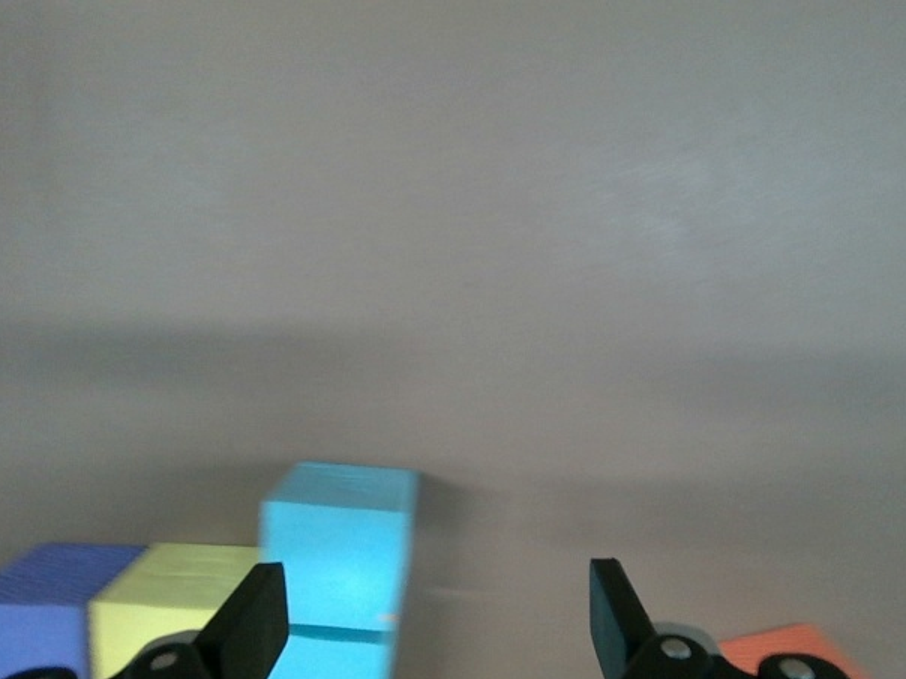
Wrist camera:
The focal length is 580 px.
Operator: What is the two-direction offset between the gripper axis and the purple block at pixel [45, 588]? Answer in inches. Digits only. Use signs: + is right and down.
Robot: -7.6, 2.4
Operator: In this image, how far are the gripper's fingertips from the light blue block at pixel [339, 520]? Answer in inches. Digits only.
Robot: 4.0
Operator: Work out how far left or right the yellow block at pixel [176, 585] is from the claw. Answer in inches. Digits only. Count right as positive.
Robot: -5.3
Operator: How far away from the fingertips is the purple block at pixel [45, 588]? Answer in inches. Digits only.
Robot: 9.0
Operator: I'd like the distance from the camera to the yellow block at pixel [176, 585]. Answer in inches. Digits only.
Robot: 11.0
